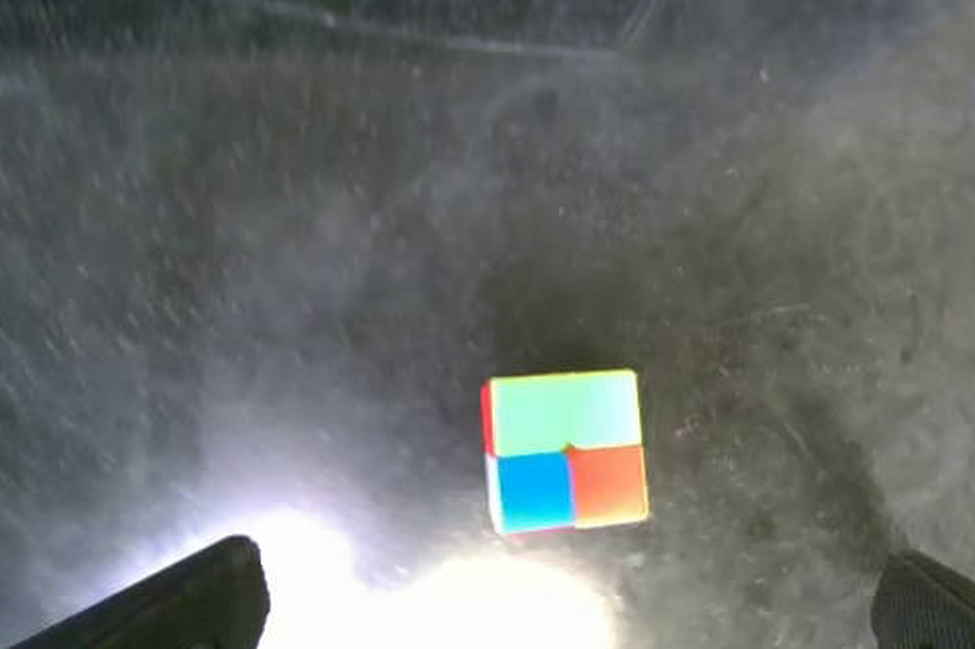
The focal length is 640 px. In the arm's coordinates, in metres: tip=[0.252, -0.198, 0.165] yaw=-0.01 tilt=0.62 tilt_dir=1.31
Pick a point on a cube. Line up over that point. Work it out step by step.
Cube: at (569, 451)
Where the gripper would land: (514, 488)
Error right in the image ~ 0.018 m
Error up in the image ~ 0.012 m
Image right, in the arm's axes = (cos(yaw), sin(yaw)) = (cos(-0.01), sin(-0.01)) = (1.000, -0.010)
Image up, in the arm's axes = (-sin(yaw), cos(yaw)) = (0.010, 1.000)
Move = error right * image right + error up * image up = 0.018 * (1.000, -0.010) + 0.012 * (0.010, 1.000) = (0.018, 0.012) m
New position = tip + move = (0.252, -0.198) + (0.018, 0.012) = (0.270, -0.186) m
Distance to move = sqrt(0.018**2 + 0.012**2) = 0.022 m
Lined up to begin with (within 0.02 m)? 0.022 >= 0.02, so no
